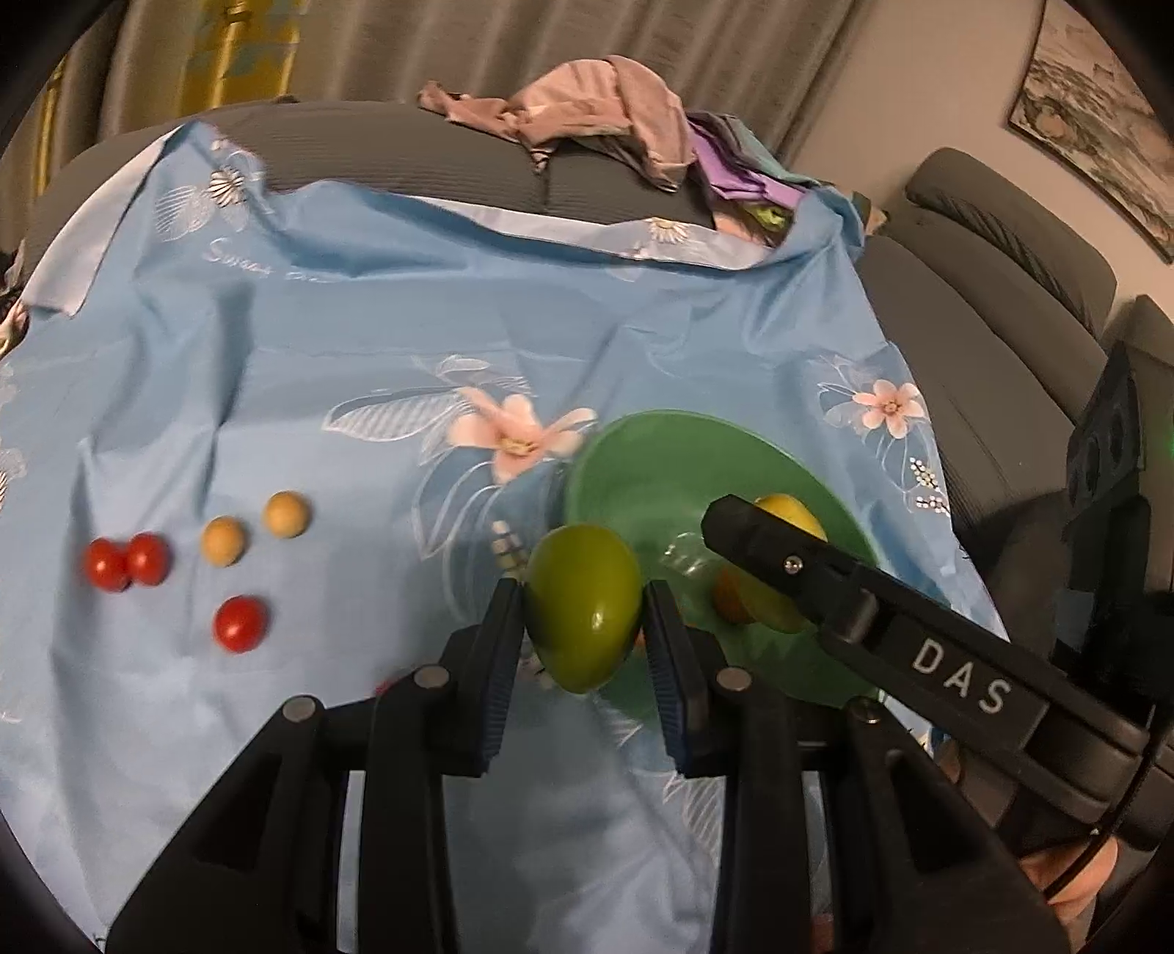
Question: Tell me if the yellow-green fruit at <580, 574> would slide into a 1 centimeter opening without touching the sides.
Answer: No.

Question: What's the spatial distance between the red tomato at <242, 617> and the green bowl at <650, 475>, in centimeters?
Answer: ~25.8 centimeters.

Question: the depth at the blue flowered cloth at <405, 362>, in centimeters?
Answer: ~34.1 centimeters.

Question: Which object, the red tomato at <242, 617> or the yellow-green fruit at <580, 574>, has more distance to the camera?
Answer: The red tomato.

